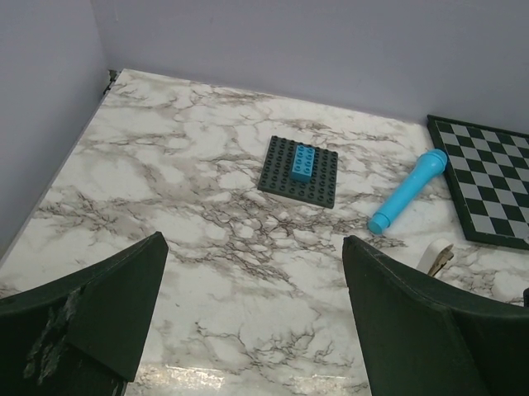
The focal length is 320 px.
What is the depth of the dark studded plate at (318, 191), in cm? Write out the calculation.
True size ≈ 12.7 cm
Opposite edges: (264, 162), (336, 180)
Apparent size = √((336 - 264)² + (180 - 162)²) = 74 px
Distance = focal length × true size / apparent size = 320 × 12.7 / 74 = 54.9 cm
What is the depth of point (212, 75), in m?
0.673
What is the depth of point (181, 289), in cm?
41.3
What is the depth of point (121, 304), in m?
0.105
